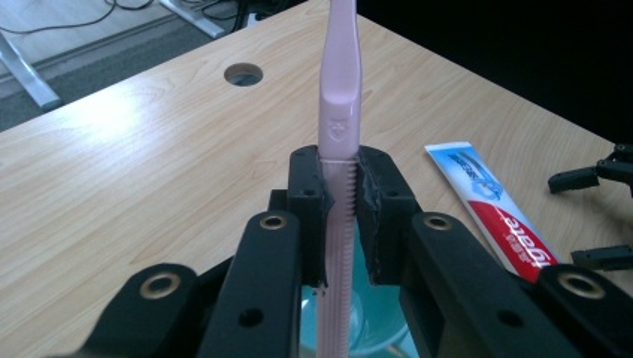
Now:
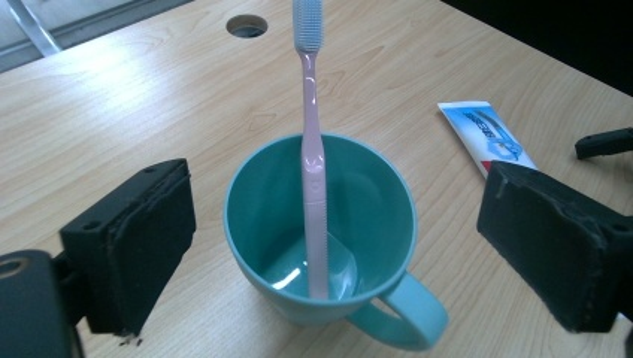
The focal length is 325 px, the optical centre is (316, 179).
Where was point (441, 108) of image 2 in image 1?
[427, 150]
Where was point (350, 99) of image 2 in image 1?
hidden
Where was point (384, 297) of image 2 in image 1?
[396, 345]
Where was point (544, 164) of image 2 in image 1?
[522, 200]
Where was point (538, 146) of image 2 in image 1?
[516, 183]
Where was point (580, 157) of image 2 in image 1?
[552, 191]
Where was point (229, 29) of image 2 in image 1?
[226, 77]
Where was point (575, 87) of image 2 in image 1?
[544, 125]
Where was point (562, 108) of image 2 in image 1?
[534, 145]
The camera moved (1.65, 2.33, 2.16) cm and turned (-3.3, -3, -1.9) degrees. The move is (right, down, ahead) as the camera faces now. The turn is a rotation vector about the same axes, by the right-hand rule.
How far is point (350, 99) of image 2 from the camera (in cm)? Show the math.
Same point in image 1: hidden, so can't triangulate
Depth ≈ 32.8 cm
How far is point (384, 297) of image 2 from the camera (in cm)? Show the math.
Same point in image 1: (396, 345)
Lens distortion: small
Corrected for the turn = (396, 345) rotated by (3.3, 3, 1.9) degrees = (407, 327)
Shift in y = 327 - 297 = 30 px
Pixels from centre = 327 - 179 = 148 px
Depth = (focal length × move down - pixels from centre × move ahead) / shift = (325 × 2.33 - 148 × 2.16) / 30 = (757.25 - 319.68) / 30 = 437.57 / 30 = 14.6 cm
